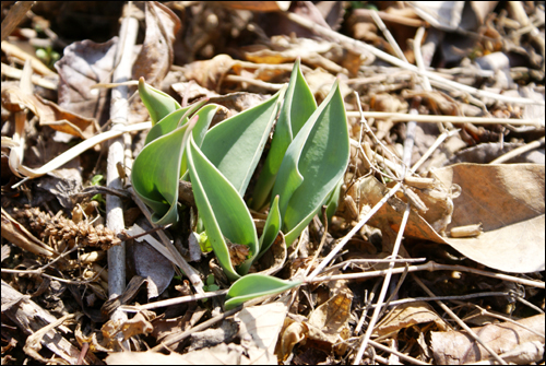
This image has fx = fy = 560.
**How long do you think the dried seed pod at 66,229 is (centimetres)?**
about 6 cm

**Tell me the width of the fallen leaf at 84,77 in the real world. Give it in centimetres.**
about 4 cm

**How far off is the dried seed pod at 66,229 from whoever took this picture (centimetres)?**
about 31 cm

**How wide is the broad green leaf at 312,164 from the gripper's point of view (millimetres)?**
about 33 mm

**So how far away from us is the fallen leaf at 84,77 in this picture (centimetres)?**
about 41 cm

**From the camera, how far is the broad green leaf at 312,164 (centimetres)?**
about 32 cm

